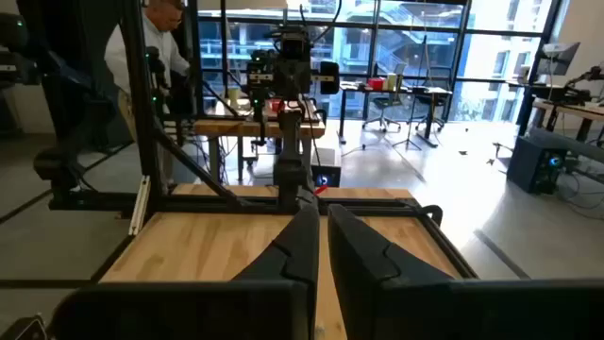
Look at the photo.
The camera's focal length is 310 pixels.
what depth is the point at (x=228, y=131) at 1.75 metres from the camera.
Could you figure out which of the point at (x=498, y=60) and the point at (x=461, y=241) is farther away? The point at (x=498, y=60) is the more distant one.
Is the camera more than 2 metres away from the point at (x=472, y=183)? Yes.
